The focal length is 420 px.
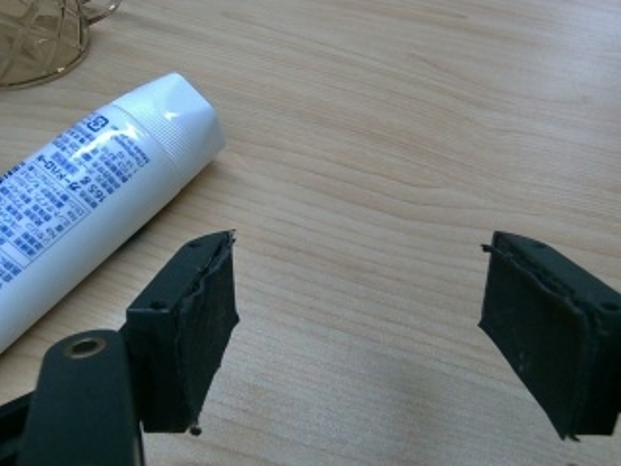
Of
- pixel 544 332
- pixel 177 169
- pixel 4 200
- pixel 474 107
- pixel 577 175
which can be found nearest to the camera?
pixel 544 332

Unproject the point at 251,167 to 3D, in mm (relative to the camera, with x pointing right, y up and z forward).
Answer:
(-25, 28, 181)

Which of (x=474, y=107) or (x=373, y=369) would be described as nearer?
(x=373, y=369)

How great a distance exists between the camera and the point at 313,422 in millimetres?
123

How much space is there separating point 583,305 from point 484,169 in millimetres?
130

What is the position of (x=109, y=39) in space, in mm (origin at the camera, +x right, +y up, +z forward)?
(-111, 107, 236)

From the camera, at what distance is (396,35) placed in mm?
247

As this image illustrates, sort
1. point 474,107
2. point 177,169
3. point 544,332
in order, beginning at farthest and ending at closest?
point 474,107, point 177,169, point 544,332

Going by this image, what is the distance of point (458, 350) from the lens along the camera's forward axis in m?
0.136

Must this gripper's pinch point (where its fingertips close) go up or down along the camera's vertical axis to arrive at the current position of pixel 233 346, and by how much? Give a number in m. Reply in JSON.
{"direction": "down", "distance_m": 0.030}

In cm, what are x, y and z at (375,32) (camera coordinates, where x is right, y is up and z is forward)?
(3.9, 12.0, 24.9)

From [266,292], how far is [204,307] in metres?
0.068

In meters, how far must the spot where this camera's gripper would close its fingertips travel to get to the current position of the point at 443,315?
0.051

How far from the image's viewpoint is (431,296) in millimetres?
147

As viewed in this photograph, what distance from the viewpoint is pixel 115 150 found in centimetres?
13.6

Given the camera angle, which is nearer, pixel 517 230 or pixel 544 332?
pixel 544 332

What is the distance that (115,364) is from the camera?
0.062m

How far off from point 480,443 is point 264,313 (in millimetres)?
76

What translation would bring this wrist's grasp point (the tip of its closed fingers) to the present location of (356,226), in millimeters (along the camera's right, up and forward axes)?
(6, 9, 53)

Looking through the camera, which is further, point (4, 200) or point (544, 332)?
point (4, 200)

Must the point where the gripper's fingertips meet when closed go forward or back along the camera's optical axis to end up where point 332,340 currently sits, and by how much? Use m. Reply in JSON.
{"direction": "forward", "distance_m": 0.025}

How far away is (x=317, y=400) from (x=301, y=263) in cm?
4.9

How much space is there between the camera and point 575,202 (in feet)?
0.574

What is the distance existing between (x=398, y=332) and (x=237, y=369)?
2.10 inches

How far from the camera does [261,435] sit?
12.0 cm

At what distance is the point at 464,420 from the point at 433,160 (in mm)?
109

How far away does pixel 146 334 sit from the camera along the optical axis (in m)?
0.067
